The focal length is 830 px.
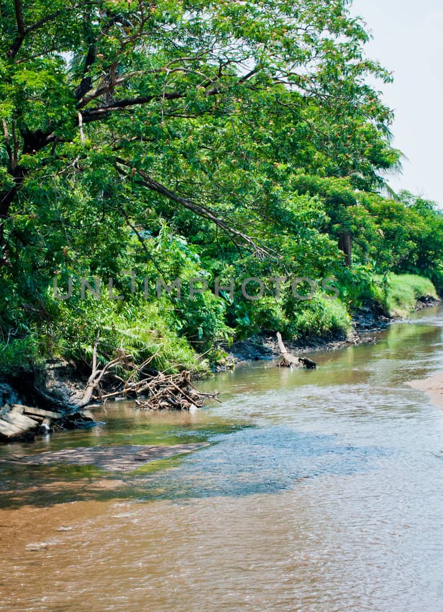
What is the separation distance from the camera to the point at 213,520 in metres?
10.6

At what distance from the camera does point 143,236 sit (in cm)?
1677

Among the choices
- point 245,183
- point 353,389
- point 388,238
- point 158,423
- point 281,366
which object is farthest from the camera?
point 388,238

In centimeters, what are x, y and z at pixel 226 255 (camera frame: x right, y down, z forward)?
(11, -110, 1813)

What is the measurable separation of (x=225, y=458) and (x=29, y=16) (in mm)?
8281

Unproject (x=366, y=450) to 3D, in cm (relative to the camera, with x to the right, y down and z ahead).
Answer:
(251, 249, 1456)

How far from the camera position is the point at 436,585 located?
27.5 ft

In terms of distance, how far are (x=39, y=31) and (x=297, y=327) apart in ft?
59.4

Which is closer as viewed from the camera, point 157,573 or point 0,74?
point 157,573

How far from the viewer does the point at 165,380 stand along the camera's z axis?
66.9 ft

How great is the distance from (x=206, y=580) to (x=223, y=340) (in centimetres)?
1897

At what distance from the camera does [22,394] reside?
721 inches

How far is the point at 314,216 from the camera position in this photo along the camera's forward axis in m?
16.2

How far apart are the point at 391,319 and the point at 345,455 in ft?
94.9

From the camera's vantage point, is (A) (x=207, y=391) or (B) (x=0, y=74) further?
(A) (x=207, y=391)

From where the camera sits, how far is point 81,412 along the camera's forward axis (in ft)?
60.6

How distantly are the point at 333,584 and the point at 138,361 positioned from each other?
13197mm

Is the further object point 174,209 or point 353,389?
point 353,389

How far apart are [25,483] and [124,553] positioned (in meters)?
3.82

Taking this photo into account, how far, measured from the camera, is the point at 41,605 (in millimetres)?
8002

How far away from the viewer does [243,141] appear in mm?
13784

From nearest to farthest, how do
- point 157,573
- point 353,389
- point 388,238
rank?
point 157,573, point 353,389, point 388,238

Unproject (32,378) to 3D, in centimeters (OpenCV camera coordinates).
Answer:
(-419, 161, 1834)
